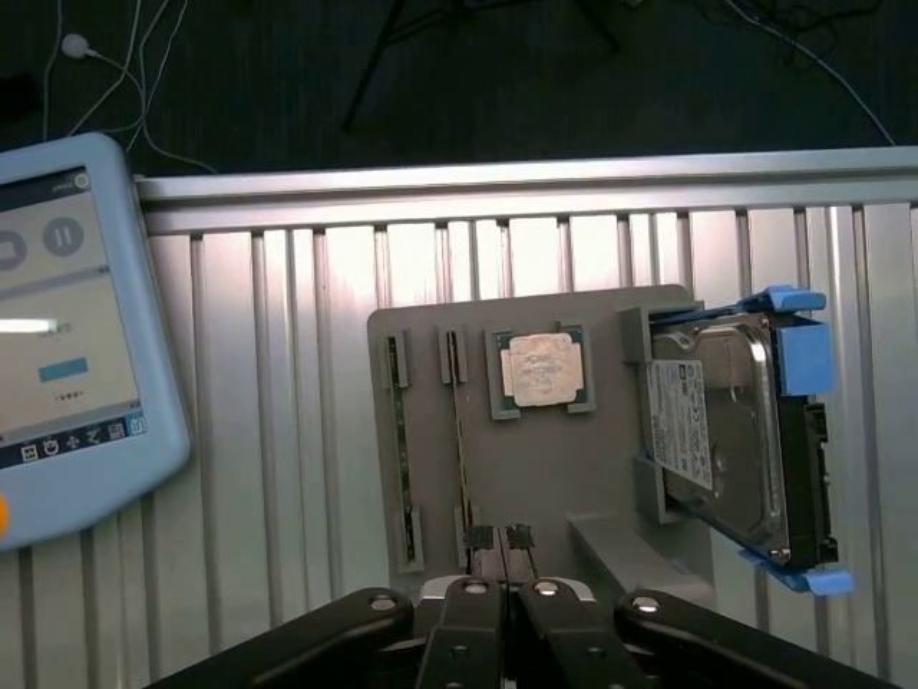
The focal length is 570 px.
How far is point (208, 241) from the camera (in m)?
0.368
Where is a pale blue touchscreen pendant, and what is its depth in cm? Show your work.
Position in the image: (58, 315)
Edges: (95, 134), (95, 521)
Apparent size = 521 - 134 = 387 px
Physical size ≈ 23.0 cm
Depth = focal length × physical size / apparent size = 570 × 23.0 / 387 = 33.9 cm
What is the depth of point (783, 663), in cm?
8.0
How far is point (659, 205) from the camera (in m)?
0.372
